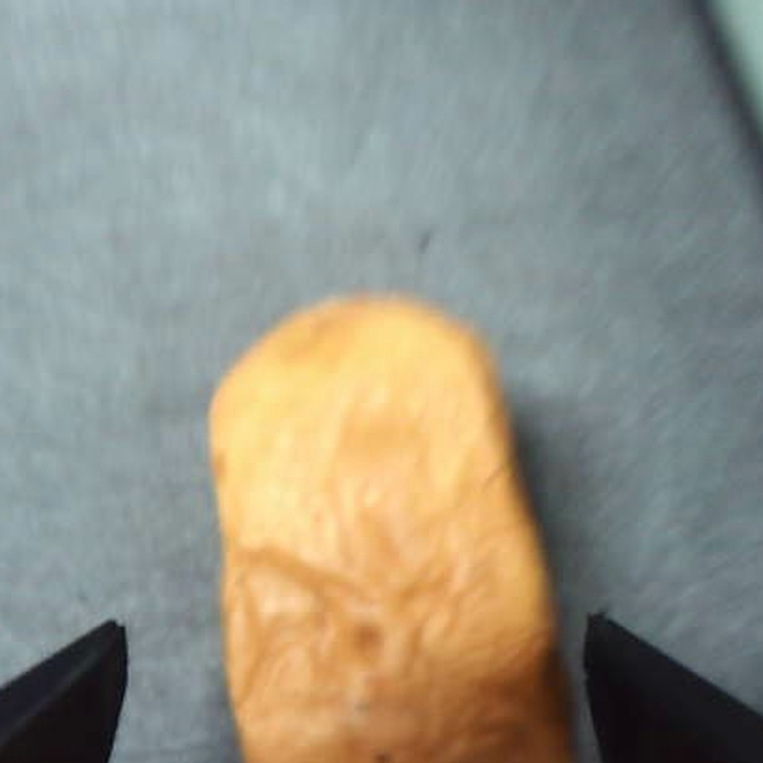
Q: what sideways move puts the gripper in line with the potato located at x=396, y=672? (Unit: m) Use a full sentence.
A: The lateral shift required before the jaws line up with the potato is 0.005 metres to the right.
